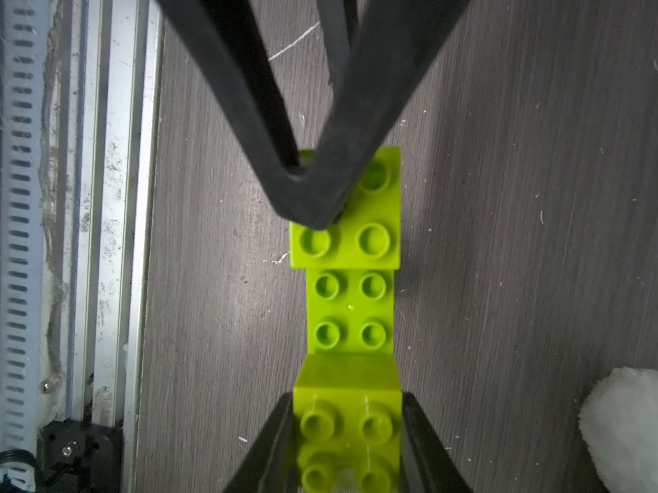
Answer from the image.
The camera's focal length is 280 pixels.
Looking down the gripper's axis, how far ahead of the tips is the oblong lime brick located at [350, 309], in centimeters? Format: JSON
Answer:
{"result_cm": 1.4}
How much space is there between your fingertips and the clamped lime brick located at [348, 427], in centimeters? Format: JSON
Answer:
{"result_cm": 1.7}
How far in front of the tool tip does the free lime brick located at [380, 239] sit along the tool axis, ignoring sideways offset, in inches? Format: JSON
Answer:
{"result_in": 0.3}
